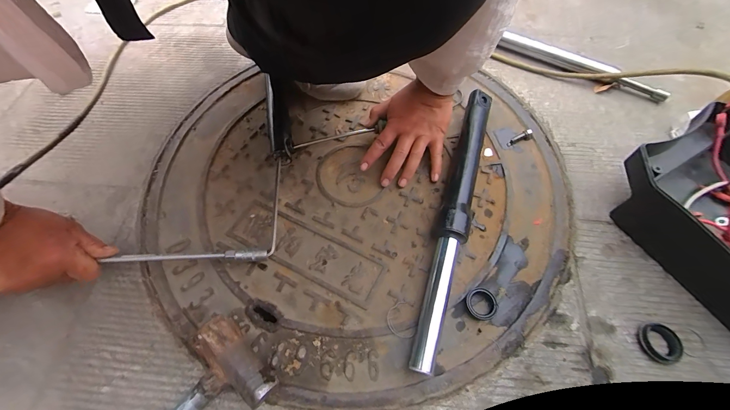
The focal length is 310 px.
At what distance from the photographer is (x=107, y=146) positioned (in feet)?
1.634

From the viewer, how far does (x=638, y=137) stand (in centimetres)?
48.6

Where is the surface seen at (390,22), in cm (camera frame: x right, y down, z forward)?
(2.4, -16.9, 29.0)

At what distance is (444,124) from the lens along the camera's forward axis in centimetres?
45.1

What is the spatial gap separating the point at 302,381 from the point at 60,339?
29.0cm

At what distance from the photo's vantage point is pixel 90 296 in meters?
0.387

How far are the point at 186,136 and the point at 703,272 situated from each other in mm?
708

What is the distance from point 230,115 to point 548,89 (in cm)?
54.8

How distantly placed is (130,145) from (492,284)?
0.575m

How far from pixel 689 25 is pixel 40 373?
3.935 feet

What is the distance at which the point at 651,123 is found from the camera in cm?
51.0

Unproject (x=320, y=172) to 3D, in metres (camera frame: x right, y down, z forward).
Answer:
(-0.067, -0.050, 0.473)

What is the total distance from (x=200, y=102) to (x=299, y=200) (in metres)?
0.272

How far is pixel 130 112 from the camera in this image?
53.7cm

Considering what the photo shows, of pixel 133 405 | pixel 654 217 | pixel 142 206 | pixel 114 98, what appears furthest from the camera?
pixel 114 98

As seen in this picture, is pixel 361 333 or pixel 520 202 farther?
pixel 520 202

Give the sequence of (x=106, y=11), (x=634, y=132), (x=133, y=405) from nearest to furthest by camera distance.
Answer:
(x=106, y=11)
(x=133, y=405)
(x=634, y=132)

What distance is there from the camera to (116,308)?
0.378 meters

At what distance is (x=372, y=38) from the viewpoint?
312 mm

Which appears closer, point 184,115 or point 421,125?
point 421,125

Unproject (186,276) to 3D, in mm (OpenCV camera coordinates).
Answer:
(-228, 91, 399)

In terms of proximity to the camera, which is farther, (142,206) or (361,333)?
(142,206)

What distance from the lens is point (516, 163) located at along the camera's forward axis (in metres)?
0.477
